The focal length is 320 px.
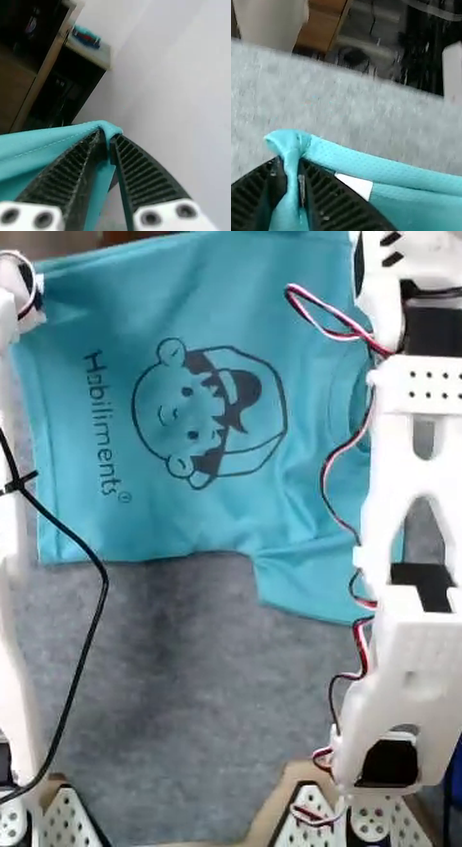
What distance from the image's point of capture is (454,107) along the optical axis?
0.335m

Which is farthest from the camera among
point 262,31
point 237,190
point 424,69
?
point 424,69

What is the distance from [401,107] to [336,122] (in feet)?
0.223

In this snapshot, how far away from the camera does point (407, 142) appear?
303 millimetres

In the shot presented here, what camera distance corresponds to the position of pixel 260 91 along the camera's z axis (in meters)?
0.287

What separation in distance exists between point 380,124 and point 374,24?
0.928 meters

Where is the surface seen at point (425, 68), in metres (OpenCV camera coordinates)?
(0.252, -0.153, 1.084)

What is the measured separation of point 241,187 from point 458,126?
26.3cm

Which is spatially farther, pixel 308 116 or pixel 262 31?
pixel 262 31

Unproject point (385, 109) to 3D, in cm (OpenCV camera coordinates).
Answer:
(3.7, -0.5, 31.3)

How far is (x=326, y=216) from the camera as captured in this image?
0.094 metres

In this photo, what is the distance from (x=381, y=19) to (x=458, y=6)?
0.292m

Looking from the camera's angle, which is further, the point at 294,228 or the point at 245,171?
the point at 245,171

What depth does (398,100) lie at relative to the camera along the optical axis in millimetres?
322

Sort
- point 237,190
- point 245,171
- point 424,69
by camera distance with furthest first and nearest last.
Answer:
point 424,69 > point 245,171 > point 237,190

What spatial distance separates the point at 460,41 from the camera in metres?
1.155

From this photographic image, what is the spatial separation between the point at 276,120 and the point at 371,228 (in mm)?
203

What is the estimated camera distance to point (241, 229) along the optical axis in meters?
0.085

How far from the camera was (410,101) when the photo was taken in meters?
0.325

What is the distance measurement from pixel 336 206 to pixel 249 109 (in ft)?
0.655

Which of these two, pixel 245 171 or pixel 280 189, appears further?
pixel 245 171

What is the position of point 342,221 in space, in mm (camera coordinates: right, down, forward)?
(-1, 30, 92)

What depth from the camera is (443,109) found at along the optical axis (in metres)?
0.330
